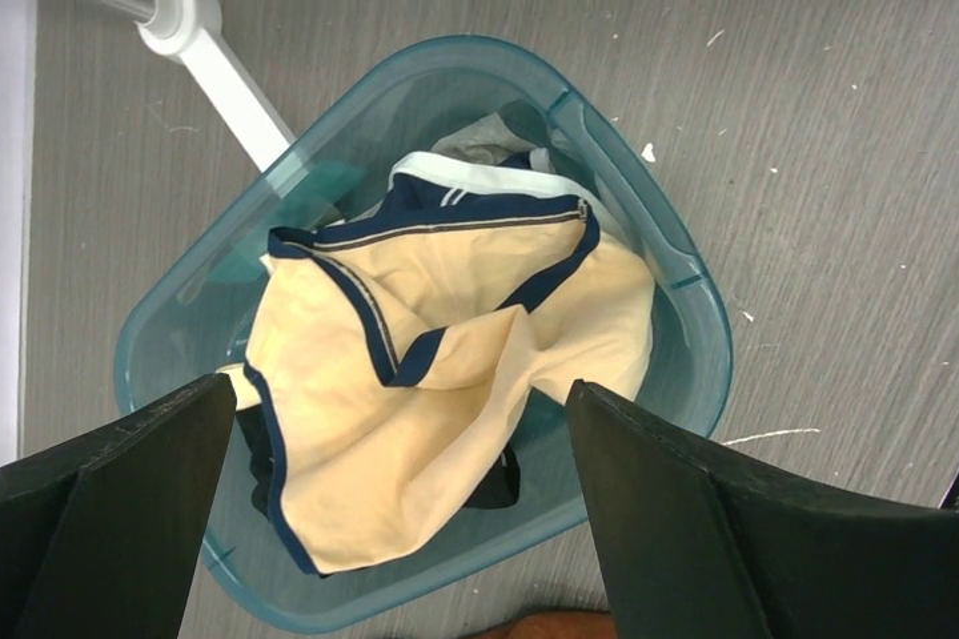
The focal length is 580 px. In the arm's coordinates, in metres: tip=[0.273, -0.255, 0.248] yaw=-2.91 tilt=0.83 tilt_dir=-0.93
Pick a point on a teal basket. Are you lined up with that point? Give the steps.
Teal basket: at (454, 79)
Going straight down, the gripper lands at: (519, 326)
Error right in the picture ≈ -0.038 m
Error up in the picture ≈ 0.122 m
Picture right, in the arm's axes = (cos(yaw), sin(yaw)) = (cos(-2.91), sin(-2.91)) = (-0.973, -0.230)
Picture up, in the arm's axes = (-sin(yaw), cos(yaw)) = (0.230, -0.973)
Move = error right × picture right + error up × picture up = -0.038 × (-0.973, -0.230) + 0.122 × (0.230, -0.973) = (0.065, -0.110) m
Goal = tip + move = (0.273, -0.255) + (0.065, -0.110) = (0.338, -0.365) m
Length of the move = √(0.065² + (-0.110)²) = 0.128 m
Lined up (within 0.02 m)? 0.128 ≥ 0.02, so no
